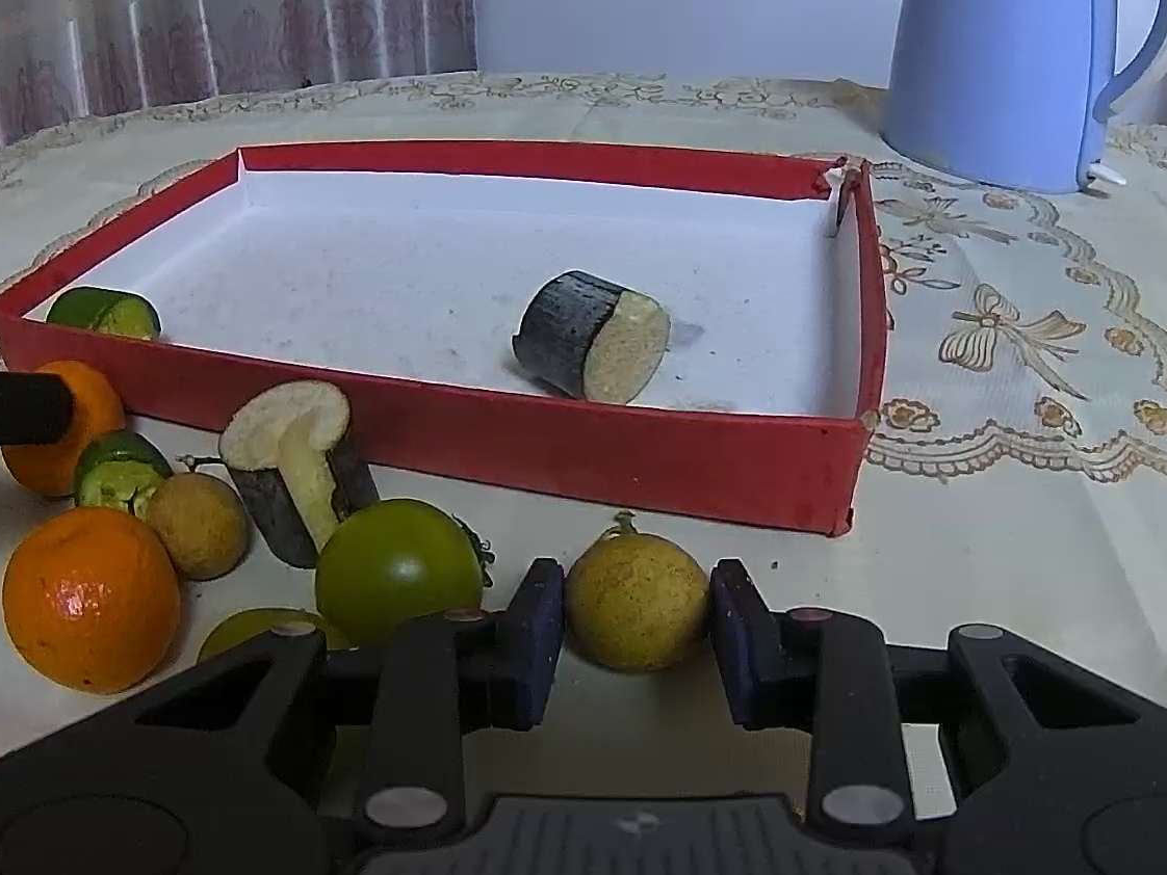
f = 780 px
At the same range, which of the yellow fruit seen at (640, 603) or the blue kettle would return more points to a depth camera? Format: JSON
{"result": "the blue kettle"}
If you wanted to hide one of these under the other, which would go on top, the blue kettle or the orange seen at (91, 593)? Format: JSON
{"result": "the blue kettle"}
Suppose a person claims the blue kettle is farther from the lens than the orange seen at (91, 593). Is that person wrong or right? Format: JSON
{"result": "right"}
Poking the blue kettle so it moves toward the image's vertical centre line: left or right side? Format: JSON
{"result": "right"}
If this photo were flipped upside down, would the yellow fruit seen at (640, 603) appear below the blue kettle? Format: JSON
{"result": "no"}
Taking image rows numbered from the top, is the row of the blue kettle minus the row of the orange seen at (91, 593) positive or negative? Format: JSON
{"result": "negative"}
